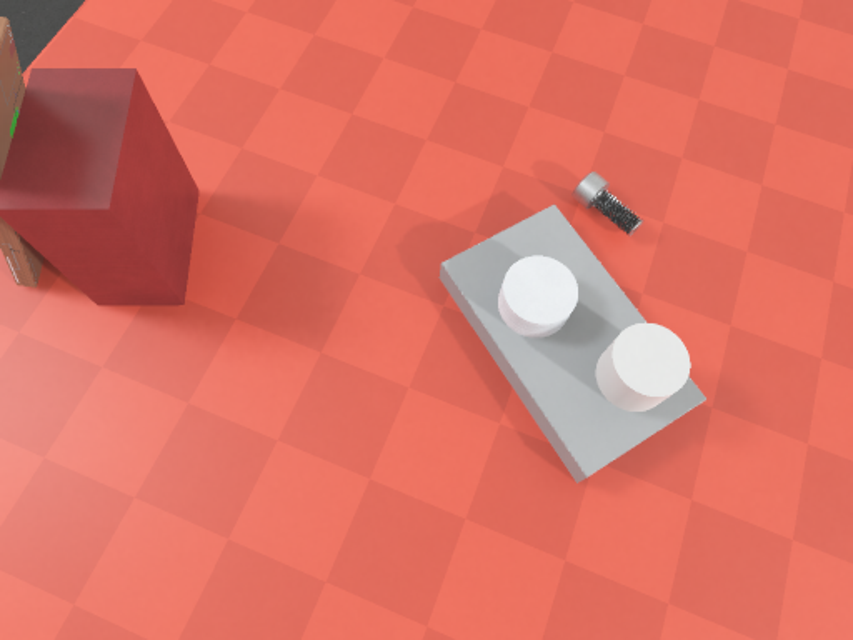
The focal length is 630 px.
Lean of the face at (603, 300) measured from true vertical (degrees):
90 degrees
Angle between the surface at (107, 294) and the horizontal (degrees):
90 degrees
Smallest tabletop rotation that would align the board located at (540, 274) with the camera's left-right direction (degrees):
59 degrees
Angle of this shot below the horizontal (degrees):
67 degrees
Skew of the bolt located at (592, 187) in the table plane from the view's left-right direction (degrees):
47 degrees
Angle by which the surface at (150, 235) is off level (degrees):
90 degrees
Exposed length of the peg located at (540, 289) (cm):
2 centimetres
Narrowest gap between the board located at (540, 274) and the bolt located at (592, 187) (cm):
2 centimetres
